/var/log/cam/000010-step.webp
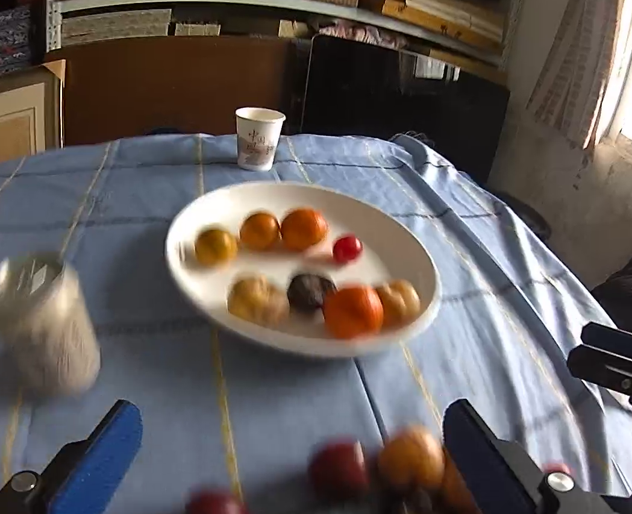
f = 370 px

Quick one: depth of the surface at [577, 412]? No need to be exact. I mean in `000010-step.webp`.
The camera is separated from the surface at [577, 412] by 28 cm.
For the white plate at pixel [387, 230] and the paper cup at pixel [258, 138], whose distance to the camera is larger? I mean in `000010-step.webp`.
Comparing the white plate at pixel [387, 230] with the paper cup at pixel [258, 138], the object at greater depth is the paper cup.
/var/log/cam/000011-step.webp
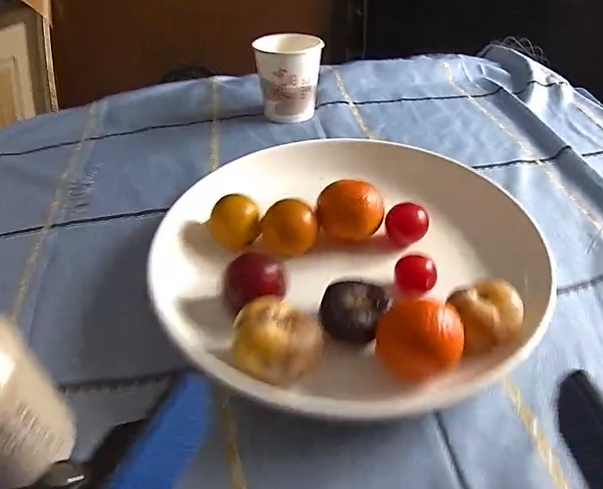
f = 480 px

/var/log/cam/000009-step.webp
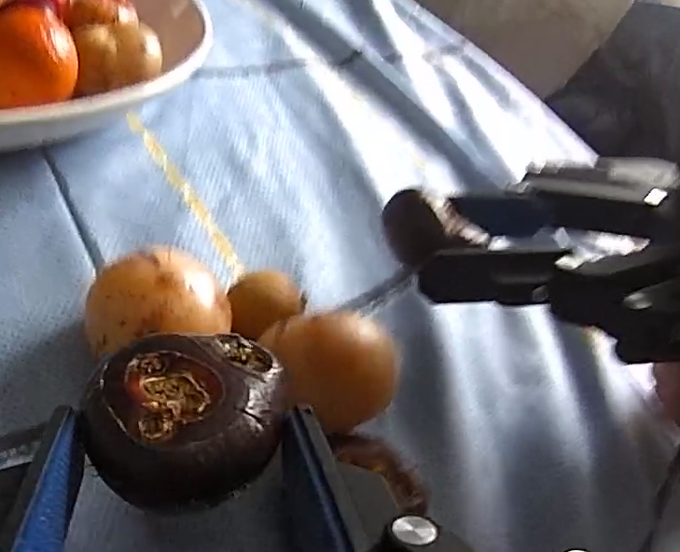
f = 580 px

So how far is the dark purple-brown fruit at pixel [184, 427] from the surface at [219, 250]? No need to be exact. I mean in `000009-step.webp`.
The distance separating the dark purple-brown fruit at pixel [184, 427] and the surface at [219, 250] is roughly 12 cm.
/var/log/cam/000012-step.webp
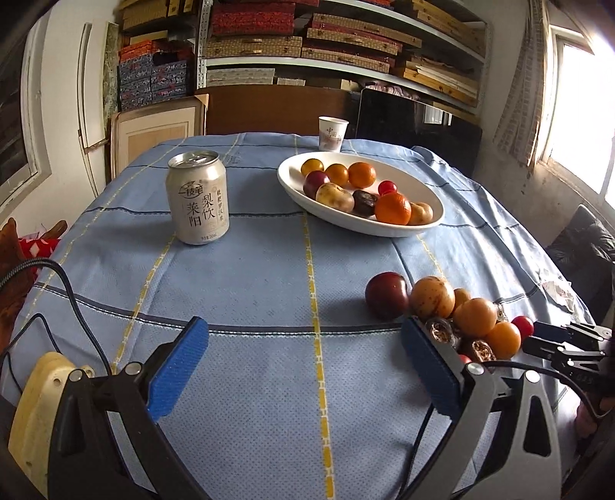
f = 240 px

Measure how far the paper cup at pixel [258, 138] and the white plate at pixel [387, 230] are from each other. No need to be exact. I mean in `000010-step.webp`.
The segment joining the paper cup at pixel [258, 138] and the white plate at pixel [387, 230] has a length of 24 cm.
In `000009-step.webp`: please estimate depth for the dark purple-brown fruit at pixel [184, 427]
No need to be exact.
Seen from the camera, the dark purple-brown fruit at pixel [184, 427] lies at a depth of 10 cm.
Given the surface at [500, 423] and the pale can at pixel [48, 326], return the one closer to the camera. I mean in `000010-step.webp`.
Between the pale can at pixel [48, 326] and the surface at [500, 423], the nearer to the camera turns out to be the pale can at pixel [48, 326].
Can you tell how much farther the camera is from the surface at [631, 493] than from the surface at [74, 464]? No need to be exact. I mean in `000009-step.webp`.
The camera's distance to the surface at [631, 493] is greater than its distance to the surface at [74, 464] by 12 cm.
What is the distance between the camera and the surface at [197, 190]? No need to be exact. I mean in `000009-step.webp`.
The depth at the surface at [197, 190] is 24 cm.
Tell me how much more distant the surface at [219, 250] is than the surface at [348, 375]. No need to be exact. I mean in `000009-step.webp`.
From the camera, the surface at [219, 250] is more distant than the surface at [348, 375] by 6 cm.
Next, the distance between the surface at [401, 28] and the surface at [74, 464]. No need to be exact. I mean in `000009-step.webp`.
The surface at [401, 28] and the surface at [74, 464] sit about 46 cm from each other.
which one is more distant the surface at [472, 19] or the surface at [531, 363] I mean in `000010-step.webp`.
In terms of distance to the camera, between the surface at [472, 19] and the surface at [531, 363] the larger belongs to the surface at [472, 19].
